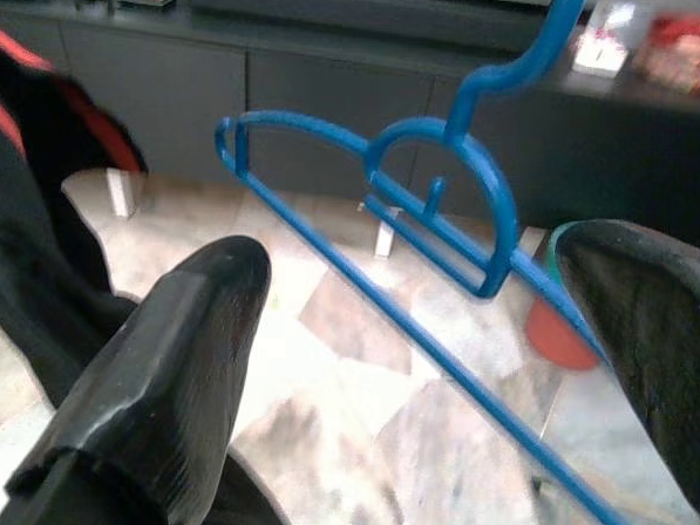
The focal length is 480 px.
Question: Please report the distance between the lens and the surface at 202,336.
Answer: 2.6 inches

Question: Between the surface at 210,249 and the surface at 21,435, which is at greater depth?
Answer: the surface at 21,435

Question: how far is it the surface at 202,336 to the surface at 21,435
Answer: 39.7 inches

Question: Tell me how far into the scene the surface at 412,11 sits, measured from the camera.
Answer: 39.2 inches

